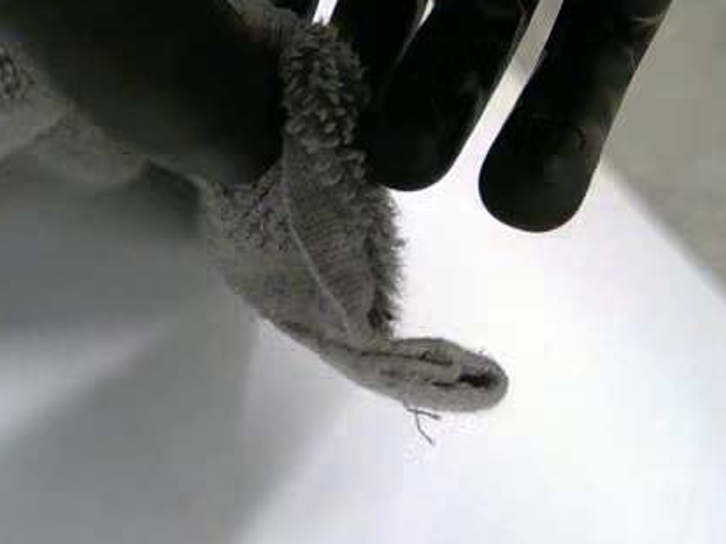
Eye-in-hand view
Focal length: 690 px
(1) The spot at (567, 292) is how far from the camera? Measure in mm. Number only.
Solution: 534
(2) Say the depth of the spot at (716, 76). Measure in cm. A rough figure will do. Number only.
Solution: 60
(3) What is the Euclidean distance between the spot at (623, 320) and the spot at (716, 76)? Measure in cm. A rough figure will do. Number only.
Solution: 23
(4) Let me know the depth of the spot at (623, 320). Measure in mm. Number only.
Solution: 560
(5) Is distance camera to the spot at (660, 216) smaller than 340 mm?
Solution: no
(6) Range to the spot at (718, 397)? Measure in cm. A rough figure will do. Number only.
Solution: 58
